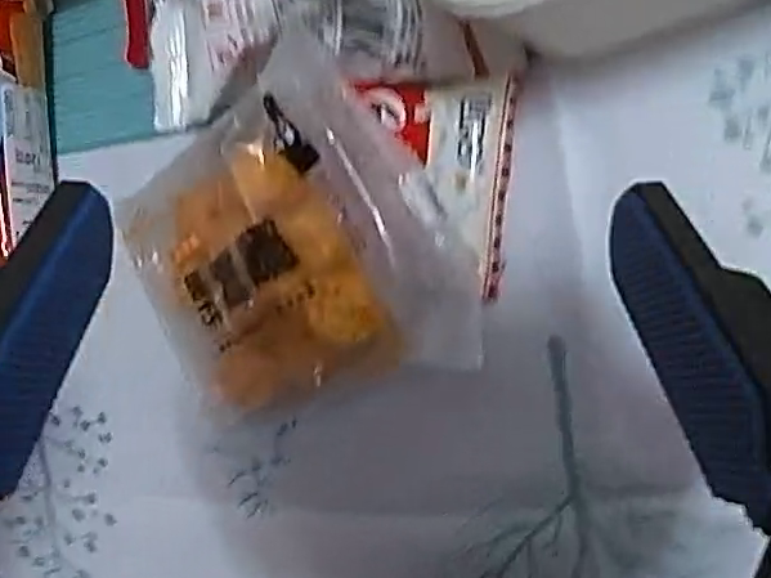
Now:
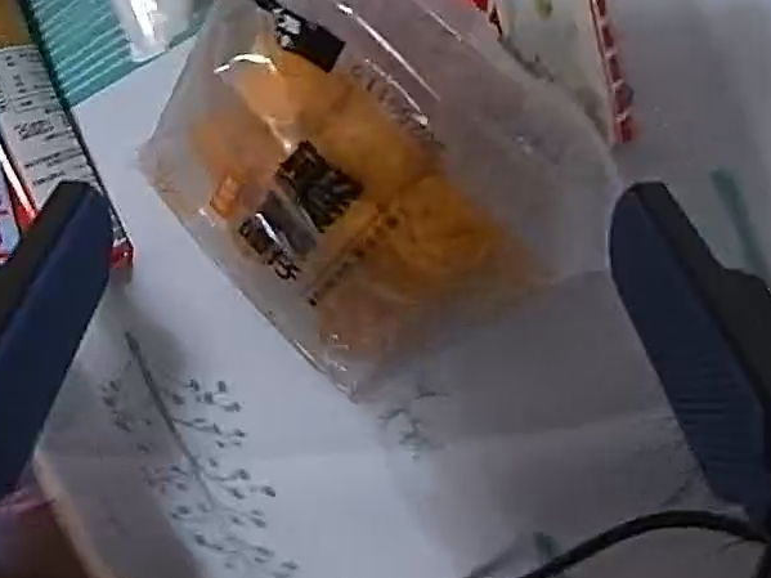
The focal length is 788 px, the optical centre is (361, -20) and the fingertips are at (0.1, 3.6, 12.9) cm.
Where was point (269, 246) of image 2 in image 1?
[204, 295]
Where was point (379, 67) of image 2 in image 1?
[338, 182]
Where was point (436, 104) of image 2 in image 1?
[372, 219]
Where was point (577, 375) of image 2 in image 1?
[406, 472]
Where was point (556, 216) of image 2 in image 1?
[431, 323]
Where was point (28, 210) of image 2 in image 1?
[6, 218]
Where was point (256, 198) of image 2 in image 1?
[210, 255]
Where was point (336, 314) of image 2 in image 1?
[235, 363]
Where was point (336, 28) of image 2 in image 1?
[318, 147]
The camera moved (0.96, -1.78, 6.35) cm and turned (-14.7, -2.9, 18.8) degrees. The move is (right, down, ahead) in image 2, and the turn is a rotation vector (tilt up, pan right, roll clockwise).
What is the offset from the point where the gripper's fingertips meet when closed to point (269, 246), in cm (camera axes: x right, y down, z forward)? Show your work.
In image 1: (204, 295)
Lens distortion: too large to triangulate
Depth ≈ 16.5 cm
Right of the camera ≈ -2.0 cm
Down from the camera ≈ 5.8 cm
Offset = (right, down, depth) - fingertips = (-2.0, 5.8, 16.5) - (0.1, 3.6, 12.9) = (-2.1, 2.2, 3.6) cm
Between the fingers? no
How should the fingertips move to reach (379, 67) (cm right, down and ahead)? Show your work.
In image 1: (338, 182)
Lens distortion: small
Without the rotation = (338, 182) rotated by (14.7, 2.9, -18.8) degrees = (409, -31)
Disparity in y = -31 - 67 = -98 px
Pixels from centre = -31 - (-20) = -11 px
Depth = (focal length × move down - pixels from centre × move ahead) / disparity = (788 × (-1.78) - (-11) × 6.35) / (-98) = (-1402.64 - (-69.85)) / (-98) = -1332.79 / (-98) = 13.6 cm
Right of the camera = (x - centre x) × depth / focal length = (379 - 361) × 13.6 / 788 = 0.3 cm
Down from the camera = (y - centre y) × depth / focal length = (67 - (-20)) × 13.6 / 788 = 1.5 cm
Offset = (right, down, depth) - fingertips = (0.3, 1.5, 13.6) - (0.1, 3.6, 12.9) = (0.2, -2.1, 0.7) cm
Between the fingers? no
